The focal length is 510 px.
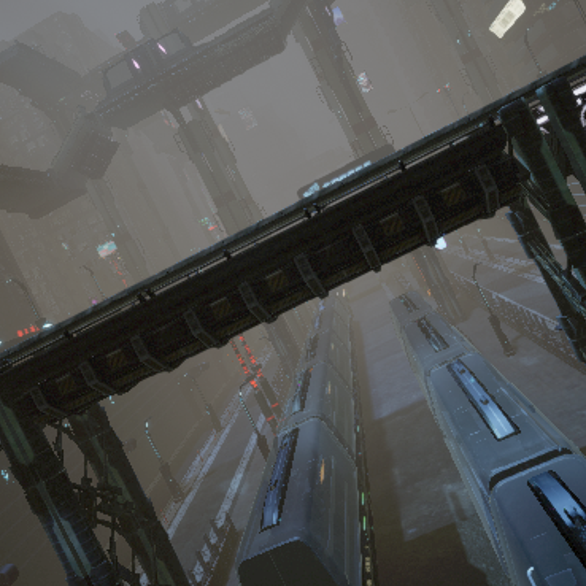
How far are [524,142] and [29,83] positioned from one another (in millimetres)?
60657

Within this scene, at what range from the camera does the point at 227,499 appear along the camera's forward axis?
1191 inches

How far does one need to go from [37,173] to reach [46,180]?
218 centimetres

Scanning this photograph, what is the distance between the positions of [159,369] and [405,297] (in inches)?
917

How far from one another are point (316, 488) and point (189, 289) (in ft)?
34.5

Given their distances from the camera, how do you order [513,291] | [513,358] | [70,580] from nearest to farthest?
[70,580], [513,358], [513,291]

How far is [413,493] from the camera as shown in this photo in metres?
24.0

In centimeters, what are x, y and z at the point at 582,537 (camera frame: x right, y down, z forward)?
(458, 383, 845)

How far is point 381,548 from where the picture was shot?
70.1 feet

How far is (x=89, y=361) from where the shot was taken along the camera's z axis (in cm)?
1135

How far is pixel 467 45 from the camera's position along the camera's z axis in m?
55.7

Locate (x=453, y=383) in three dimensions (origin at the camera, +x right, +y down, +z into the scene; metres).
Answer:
(6.03, 3.32, 19.56)

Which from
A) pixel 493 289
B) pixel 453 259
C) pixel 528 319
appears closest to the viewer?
pixel 528 319

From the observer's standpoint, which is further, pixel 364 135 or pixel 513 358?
pixel 364 135

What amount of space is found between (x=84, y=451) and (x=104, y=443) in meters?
0.83

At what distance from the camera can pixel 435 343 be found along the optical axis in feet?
69.8

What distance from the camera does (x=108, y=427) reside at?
14.8 m

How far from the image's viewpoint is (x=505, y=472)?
1182cm

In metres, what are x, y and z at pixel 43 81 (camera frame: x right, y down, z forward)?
(-28.82, -24.53, 56.57)

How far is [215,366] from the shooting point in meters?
62.9

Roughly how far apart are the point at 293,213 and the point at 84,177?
146 feet

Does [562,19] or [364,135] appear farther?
[562,19]
